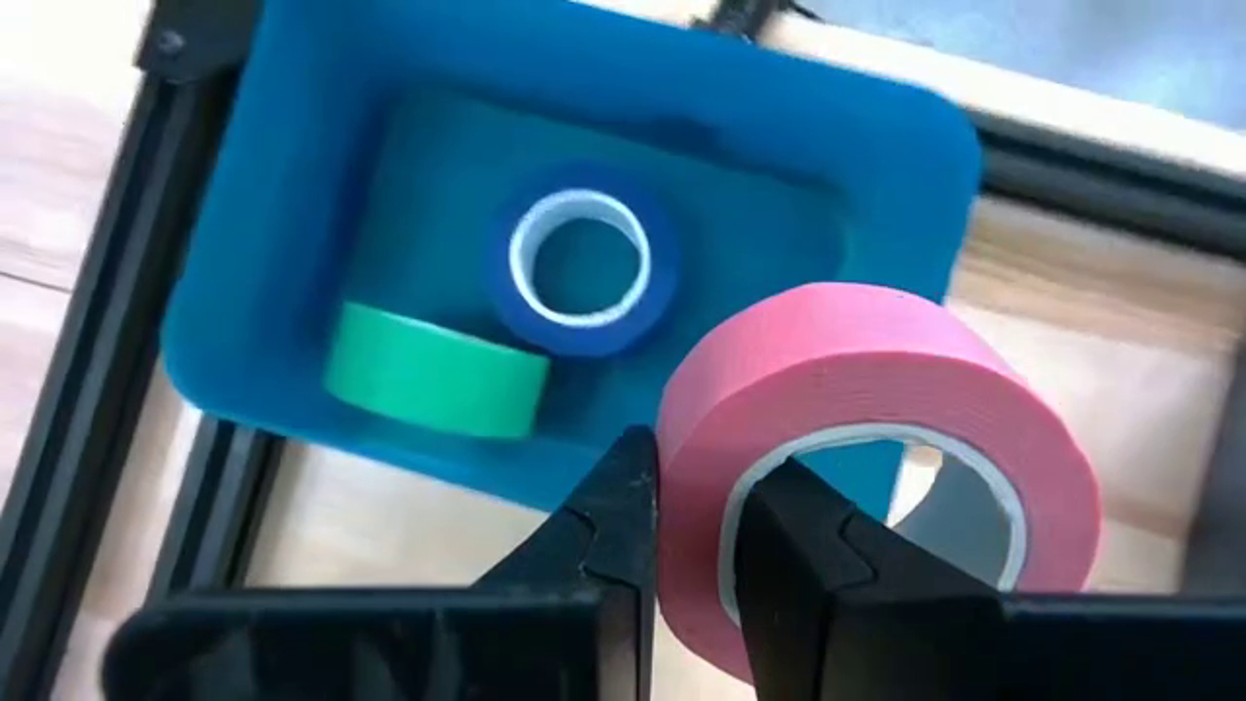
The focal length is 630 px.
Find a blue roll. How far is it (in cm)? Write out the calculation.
Location: (581, 191)
Opposite edges: (575, 354), (590, 164)
Size in pixels = sqrt((590 - 575)^2 + (354 - 164)^2) = 191 px
Actual size ≈ 6.3 cm
Distance from the camera = focal length * actual size / size in pixels = 630 * 6.3 / 191 = 20.8 cm
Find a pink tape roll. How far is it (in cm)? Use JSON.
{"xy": [845, 363], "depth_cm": 7.8}
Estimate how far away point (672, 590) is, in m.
0.089
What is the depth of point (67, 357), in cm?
21.2
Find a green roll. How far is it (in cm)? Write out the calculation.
Location: (435, 378)
Opposite edges: (331, 348), (536, 406)
Size in pixels = sqrt((536 - 331)^2 + (406 - 348)^2) = 213 px
Actual size ≈ 5.9 cm
Distance from the camera = focal length * actual size / size in pixels = 630 * 5.9 / 213 = 17.5 cm
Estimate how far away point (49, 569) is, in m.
0.210
